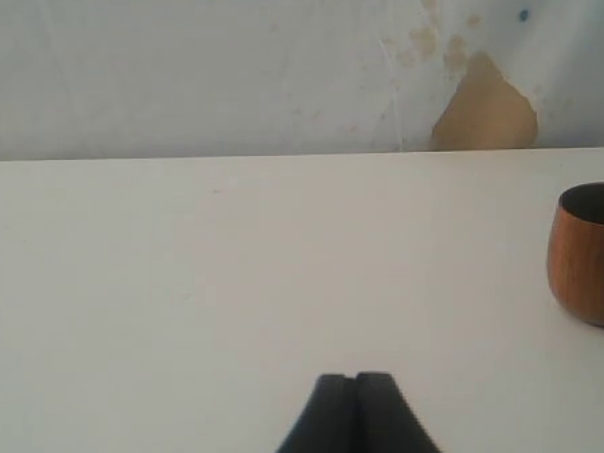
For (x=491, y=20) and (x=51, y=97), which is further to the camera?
(x=51, y=97)

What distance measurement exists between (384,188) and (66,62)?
388 mm

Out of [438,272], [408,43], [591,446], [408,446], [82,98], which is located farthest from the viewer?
[82,98]

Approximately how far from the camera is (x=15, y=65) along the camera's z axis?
77.1 cm

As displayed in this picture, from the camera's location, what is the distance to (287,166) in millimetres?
719

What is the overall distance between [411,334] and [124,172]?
0.440 m

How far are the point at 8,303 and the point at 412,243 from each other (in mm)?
318

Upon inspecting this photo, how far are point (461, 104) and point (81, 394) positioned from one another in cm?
46.7

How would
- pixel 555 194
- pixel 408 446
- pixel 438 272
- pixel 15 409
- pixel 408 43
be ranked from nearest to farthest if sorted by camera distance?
pixel 408 446, pixel 15 409, pixel 438 272, pixel 555 194, pixel 408 43

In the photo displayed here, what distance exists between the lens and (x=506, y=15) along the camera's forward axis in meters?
0.639

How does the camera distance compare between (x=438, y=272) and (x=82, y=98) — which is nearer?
(x=438, y=272)

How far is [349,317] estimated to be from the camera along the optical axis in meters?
0.451

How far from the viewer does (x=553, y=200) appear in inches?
22.60

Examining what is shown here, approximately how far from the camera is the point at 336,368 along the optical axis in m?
0.406

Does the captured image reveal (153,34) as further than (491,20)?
Yes

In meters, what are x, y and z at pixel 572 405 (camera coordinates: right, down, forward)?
(0.148, 0.098, 0.355)

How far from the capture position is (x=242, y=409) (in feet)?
1.265

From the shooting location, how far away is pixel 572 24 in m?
0.631

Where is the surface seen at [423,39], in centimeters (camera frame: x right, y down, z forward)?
(12.3, -18.9, 66.6)

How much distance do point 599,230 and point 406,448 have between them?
328 millimetres

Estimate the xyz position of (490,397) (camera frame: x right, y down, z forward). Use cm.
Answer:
(10.7, 9.7, 36.8)

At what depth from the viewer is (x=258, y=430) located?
369mm

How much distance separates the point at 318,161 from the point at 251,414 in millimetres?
389
